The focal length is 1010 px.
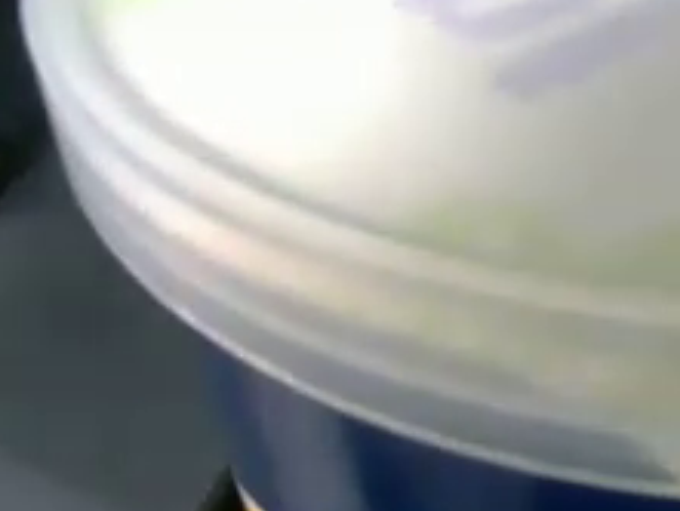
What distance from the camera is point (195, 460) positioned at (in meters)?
0.335

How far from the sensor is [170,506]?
32.2 centimetres

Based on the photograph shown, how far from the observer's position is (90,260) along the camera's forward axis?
0.416 meters

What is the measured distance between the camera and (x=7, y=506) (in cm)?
32.8

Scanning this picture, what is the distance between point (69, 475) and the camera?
1.102ft

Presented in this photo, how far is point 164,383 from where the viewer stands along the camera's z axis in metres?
0.362

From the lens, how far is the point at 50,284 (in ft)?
1.333
